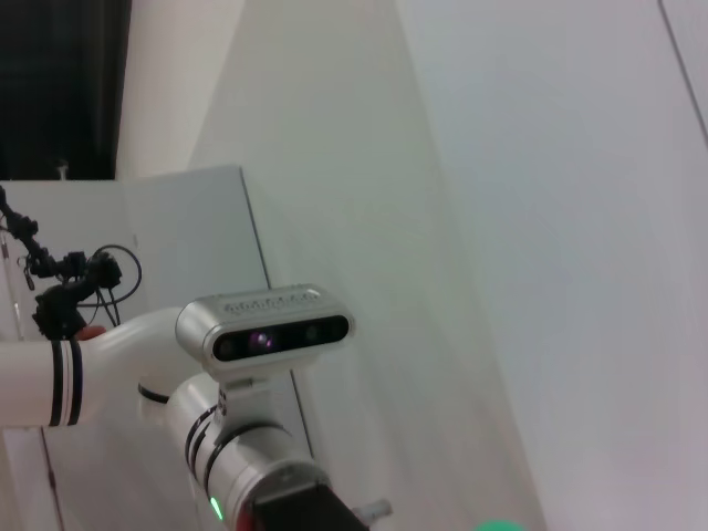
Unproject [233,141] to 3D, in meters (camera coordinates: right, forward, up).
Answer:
(-0.479, 2.524, 0.476)

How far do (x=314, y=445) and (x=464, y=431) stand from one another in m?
0.930

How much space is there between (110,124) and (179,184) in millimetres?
3409

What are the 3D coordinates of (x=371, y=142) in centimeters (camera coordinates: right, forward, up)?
(2.2, 155.0, 29.1)

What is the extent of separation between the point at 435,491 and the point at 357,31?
3.458 ft

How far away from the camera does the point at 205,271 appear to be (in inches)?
90.46

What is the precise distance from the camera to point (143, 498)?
6.494 feet

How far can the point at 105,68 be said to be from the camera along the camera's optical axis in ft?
16.291

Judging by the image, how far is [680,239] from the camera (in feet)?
2.155

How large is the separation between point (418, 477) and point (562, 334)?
87.5 cm

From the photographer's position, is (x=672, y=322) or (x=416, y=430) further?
(x=416, y=430)

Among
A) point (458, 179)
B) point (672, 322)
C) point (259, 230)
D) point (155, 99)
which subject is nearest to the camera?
point (672, 322)

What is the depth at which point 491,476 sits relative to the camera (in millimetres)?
1293

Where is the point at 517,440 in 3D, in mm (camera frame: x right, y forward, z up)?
(278, 1202, -310)

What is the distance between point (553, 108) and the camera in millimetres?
788

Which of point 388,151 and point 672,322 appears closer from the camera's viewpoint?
point 672,322

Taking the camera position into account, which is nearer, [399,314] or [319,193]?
[399,314]

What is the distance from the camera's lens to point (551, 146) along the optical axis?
79.5 cm

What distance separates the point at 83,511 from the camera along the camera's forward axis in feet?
6.255

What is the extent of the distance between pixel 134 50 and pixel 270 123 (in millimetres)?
2358

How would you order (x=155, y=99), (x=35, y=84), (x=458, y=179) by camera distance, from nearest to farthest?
1. (x=458, y=179)
2. (x=155, y=99)
3. (x=35, y=84)

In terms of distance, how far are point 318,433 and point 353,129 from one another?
1.004 metres

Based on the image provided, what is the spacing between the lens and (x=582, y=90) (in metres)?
0.748
